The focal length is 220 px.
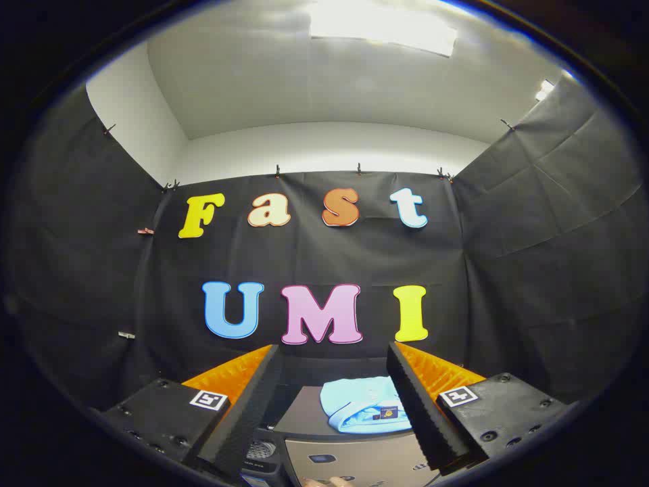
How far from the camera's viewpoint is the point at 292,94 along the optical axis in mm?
1623

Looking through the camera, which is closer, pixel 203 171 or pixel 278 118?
pixel 203 171

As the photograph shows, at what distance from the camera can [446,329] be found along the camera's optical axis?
2.712 feet

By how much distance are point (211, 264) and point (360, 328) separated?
0.80 metres

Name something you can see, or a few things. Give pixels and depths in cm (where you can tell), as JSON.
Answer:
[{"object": "folded light-blue garment", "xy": [362, 404], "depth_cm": 35.4}, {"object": "washing machine", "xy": [355, 460]}]

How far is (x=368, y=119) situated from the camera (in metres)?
1.94

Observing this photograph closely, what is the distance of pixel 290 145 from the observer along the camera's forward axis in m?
1.78

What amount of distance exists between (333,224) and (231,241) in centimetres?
53.6

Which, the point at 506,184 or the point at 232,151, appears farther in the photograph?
the point at 232,151

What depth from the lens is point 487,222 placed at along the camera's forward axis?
86.3cm

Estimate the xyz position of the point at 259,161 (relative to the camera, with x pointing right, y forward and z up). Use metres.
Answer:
(-0.550, 1.688, 0.785)

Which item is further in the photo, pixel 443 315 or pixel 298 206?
pixel 298 206

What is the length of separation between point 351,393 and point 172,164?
245.1 centimetres

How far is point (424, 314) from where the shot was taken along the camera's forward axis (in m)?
0.87

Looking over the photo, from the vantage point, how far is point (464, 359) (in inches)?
29.41

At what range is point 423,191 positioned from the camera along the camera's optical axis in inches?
45.77

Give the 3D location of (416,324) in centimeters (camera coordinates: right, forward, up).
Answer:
(40.1, 85.4, -40.5)

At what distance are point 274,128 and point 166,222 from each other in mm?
1503
